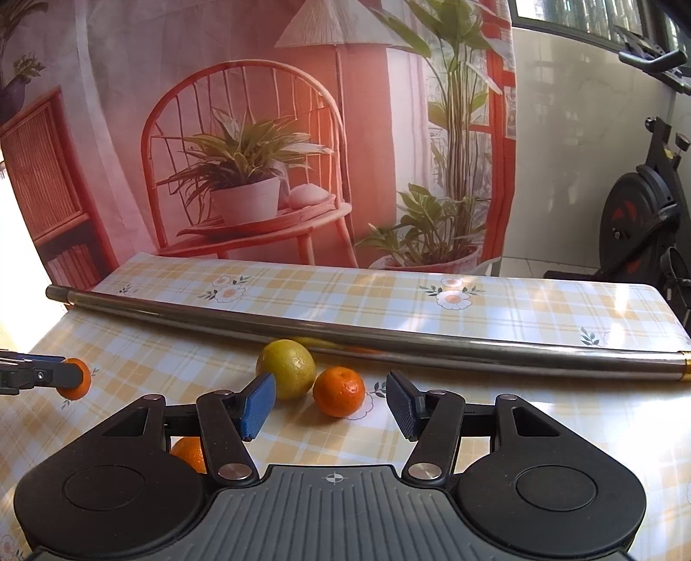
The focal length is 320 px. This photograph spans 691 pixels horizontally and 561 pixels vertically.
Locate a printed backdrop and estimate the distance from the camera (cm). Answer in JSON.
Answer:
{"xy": [259, 151], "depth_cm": 55.9}

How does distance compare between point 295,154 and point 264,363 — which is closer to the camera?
point 264,363

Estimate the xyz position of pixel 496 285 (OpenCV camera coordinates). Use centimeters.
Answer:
(19.2, -1.9, 34.2)

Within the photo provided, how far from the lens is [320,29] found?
442 mm

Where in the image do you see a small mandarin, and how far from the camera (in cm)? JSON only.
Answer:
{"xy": [339, 392], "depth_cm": 22.1}

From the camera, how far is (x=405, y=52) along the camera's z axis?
50.7 cm

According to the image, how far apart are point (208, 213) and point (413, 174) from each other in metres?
0.459

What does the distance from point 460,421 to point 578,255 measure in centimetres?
145.1

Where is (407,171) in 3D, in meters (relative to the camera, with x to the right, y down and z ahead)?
(0.173, -0.297, 0.676)

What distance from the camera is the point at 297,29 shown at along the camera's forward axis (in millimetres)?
434

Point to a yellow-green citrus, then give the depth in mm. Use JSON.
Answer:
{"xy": [286, 363], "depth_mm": 235}

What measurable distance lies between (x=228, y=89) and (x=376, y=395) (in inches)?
22.05

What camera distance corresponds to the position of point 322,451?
21.1cm

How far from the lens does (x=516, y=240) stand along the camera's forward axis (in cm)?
115.4

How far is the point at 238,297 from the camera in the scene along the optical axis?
0.384 m

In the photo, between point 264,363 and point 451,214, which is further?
point 451,214

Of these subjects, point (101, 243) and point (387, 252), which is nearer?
point (101, 243)

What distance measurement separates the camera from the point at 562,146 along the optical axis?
0.879 m

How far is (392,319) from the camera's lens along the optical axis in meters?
0.317

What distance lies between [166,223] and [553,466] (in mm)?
693

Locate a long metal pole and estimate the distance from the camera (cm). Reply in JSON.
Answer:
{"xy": [389, 341], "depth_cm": 25.5}
